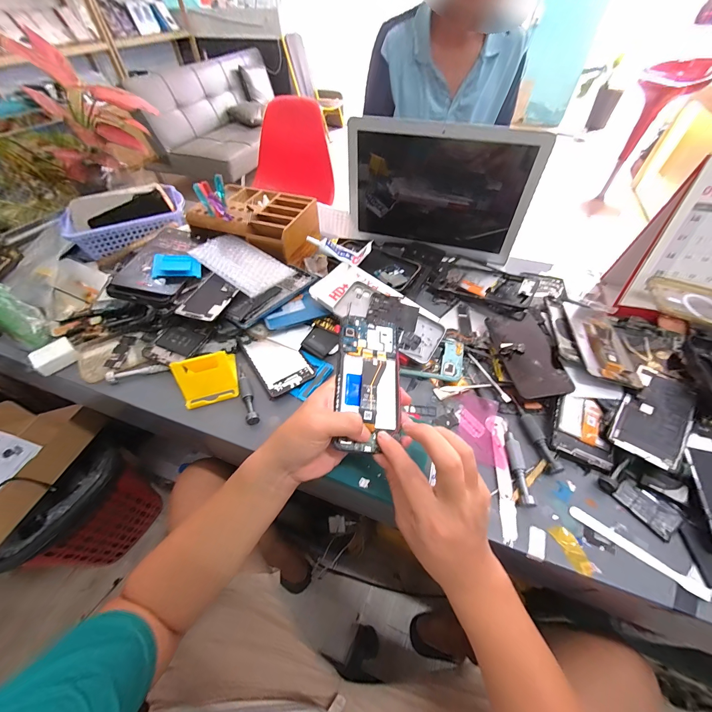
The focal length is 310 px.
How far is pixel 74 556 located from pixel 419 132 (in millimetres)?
1220

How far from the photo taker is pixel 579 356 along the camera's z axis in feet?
1.346

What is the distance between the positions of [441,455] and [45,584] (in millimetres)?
1353

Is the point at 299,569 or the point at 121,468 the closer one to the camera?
the point at 121,468

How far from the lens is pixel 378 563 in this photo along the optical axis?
0.892m

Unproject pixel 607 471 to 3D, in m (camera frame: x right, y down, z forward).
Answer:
(0.288, 0.132, 0.352)

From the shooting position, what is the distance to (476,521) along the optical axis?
0.269 metres

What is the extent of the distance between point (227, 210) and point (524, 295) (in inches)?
21.58

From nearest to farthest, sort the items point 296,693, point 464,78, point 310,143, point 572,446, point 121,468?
point 572,446
point 296,693
point 121,468
point 464,78
point 310,143

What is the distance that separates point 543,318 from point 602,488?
0.791ft

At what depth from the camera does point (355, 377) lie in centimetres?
34.5

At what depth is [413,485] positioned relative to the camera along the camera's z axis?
27.3 cm

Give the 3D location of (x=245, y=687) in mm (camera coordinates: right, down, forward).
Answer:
(-150, 450, 418)

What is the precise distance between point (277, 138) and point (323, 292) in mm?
1302

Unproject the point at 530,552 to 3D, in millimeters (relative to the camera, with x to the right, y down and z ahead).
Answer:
(179, 202, 316)

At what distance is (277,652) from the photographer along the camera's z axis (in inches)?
17.56

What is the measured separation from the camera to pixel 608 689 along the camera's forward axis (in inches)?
15.31

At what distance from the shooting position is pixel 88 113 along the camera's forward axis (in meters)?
0.646

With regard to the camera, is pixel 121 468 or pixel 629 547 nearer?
pixel 629 547

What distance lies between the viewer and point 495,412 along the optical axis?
16.23 inches

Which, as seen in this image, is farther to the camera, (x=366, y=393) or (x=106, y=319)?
(x=106, y=319)

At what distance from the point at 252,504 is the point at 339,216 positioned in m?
0.536

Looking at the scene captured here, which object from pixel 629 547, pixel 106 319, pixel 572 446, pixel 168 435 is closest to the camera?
pixel 629 547
